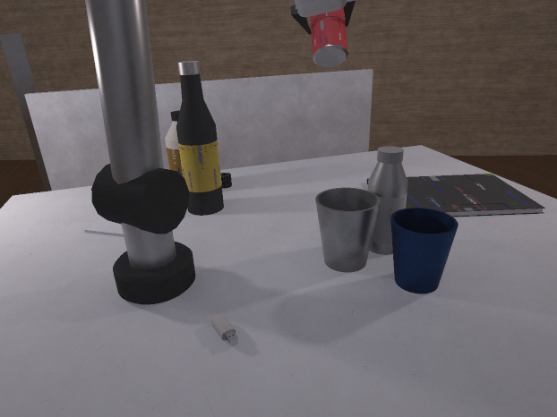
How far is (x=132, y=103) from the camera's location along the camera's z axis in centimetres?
36.2

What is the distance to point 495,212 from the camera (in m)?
0.60

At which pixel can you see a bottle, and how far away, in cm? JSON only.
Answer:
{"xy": [389, 194], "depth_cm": 47.0}

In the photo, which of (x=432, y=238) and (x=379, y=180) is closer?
(x=432, y=238)

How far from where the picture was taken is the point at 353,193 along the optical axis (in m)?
0.49

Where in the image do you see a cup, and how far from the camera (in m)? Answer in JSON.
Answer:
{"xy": [419, 249], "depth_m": 0.399}

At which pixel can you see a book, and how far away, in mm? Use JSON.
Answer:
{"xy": [468, 196], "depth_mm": 642}

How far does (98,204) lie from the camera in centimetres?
40.5

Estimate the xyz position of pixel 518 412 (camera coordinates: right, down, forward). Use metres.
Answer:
(0.177, 0.150, 0.295)

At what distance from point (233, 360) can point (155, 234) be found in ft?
0.50

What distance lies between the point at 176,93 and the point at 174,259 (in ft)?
2.28

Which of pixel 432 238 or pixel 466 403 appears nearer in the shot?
pixel 466 403

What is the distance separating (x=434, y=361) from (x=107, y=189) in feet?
1.14

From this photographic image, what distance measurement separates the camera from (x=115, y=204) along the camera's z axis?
0.39 meters

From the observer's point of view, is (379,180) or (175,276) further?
(379,180)

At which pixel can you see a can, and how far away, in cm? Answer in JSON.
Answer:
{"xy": [329, 38], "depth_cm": 71.4}

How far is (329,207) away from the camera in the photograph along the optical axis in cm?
49.3

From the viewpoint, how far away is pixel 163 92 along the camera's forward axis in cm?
101.3

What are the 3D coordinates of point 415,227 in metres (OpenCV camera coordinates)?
(0.155, 0.022, 0.452)

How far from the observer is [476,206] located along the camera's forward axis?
0.61 metres

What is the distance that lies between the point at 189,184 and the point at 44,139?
1.928ft
